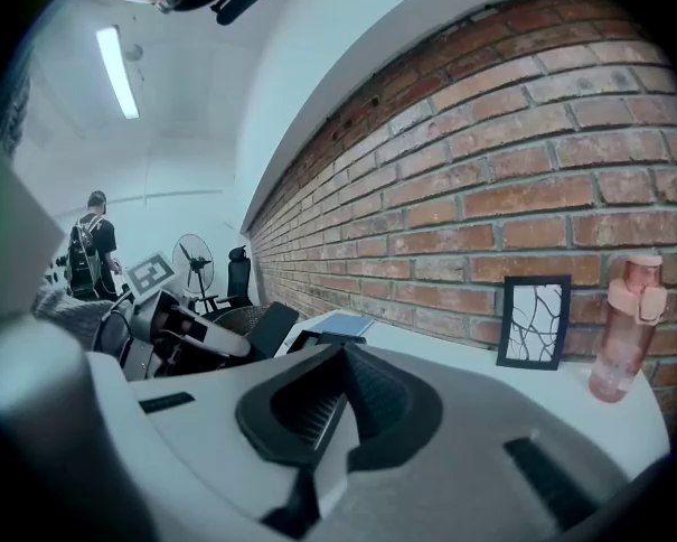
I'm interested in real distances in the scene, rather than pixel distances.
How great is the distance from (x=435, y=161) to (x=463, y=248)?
0.181 m

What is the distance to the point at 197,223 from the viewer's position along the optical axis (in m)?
2.044

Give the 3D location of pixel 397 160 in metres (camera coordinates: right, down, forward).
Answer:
(0.139, -0.258, 0.338)

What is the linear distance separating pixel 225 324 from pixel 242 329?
11.2 cm

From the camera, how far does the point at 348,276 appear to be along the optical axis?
56.1 cm

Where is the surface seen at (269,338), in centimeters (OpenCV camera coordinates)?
(-9.0, 8.8, 20.5)

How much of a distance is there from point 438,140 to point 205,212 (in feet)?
9.699

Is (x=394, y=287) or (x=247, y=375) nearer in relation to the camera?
(x=247, y=375)

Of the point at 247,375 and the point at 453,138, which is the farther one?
the point at 453,138

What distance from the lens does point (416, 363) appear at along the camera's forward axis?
7.8 centimetres

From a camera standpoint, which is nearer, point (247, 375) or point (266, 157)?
point (247, 375)

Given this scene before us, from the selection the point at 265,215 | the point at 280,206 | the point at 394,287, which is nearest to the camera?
the point at 394,287

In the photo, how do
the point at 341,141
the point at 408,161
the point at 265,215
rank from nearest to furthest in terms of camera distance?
1. the point at 408,161
2. the point at 341,141
3. the point at 265,215

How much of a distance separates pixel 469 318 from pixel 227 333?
0.394 m

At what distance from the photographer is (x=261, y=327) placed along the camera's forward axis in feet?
0.699

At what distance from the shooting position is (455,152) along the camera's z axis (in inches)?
9.19

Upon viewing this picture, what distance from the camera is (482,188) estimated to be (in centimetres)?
21.6

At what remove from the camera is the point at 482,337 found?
0.836ft

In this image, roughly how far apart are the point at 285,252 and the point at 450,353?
3.264 feet

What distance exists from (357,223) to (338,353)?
0.436 m

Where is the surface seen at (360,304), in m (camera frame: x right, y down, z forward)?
(0.071, 0.106, 0.534)

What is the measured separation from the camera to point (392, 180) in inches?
14.27

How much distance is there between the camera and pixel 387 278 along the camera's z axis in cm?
43.0
